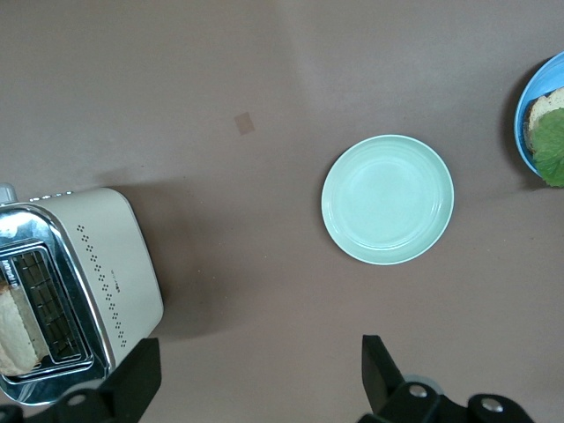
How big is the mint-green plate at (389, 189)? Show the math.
True size ≈ 19.9 cm
Edge pixels: (322, 200), (453, 200)
Size in pixels = 453 - 322 = 131 px
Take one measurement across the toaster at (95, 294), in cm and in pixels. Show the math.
True size ≈ 19.4 cm
Edge pixels: (14, 294), (159, 294)
Size in pixels = 159 - 14 = 145 px
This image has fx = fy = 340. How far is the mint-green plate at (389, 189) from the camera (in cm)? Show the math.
Distance from the camera = focal length × true size / size in pixels = 340 × 19.9 / 131 = 51.6 cm
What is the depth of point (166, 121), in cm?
52.5
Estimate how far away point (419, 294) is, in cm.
56.6
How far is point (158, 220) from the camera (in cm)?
55.7
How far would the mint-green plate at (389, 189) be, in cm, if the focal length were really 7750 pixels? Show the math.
Distance from the camera = focal length × true size / size in pixels = 7750 × 19.9 / 131 = 1177.3 cm
